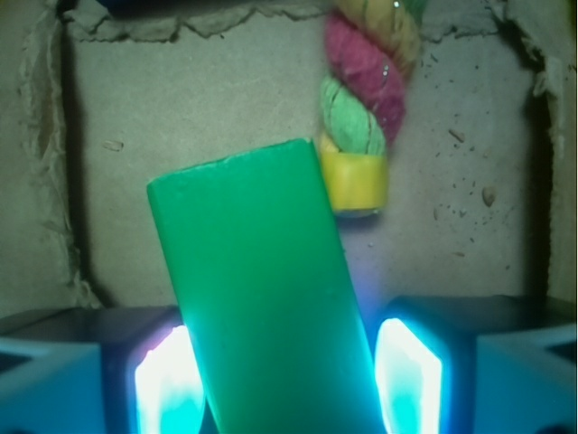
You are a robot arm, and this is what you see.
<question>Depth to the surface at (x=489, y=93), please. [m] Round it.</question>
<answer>0.06m</answer>
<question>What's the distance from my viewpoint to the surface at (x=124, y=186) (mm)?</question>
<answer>61mm</answer>
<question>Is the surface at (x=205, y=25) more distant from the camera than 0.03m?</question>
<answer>yes</answer>
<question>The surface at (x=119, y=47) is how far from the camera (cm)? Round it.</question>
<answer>6cm</answer>
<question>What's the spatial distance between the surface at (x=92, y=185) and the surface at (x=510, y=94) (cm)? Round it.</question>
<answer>9cm</answer>
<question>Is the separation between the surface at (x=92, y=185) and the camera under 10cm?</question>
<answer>yes</answer>
